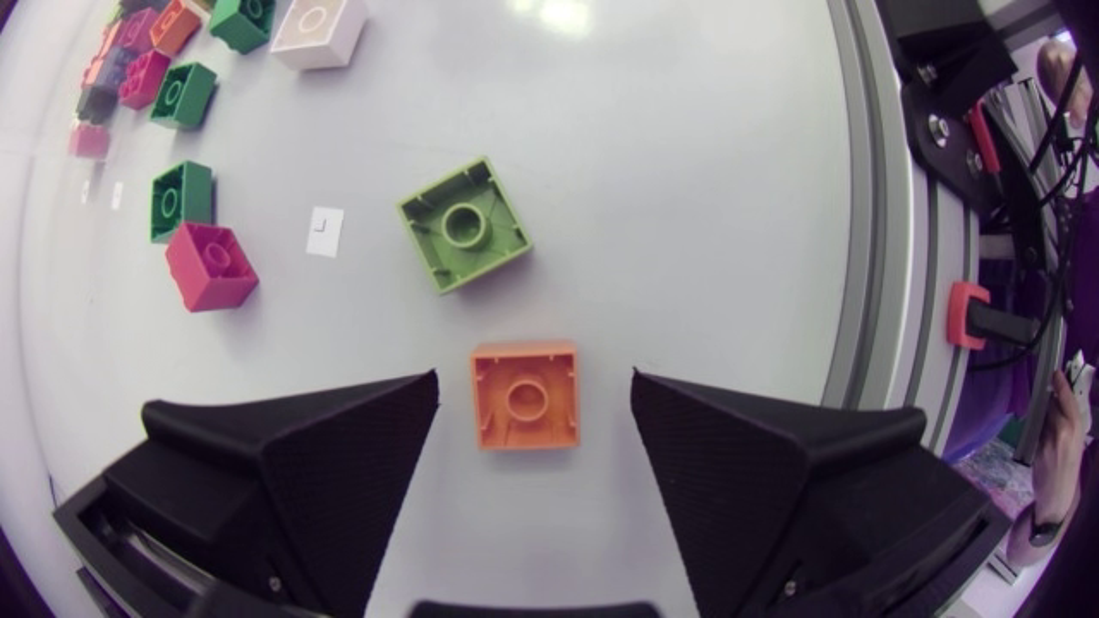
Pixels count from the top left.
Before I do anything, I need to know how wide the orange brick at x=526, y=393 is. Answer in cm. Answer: 3.0 centimeters.
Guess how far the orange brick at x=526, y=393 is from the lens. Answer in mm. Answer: 115 millimeters.
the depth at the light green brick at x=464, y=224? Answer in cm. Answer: 11.9 centimeters.
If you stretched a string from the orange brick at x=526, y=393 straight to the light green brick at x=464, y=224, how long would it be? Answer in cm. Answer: 5.6 centimeters.
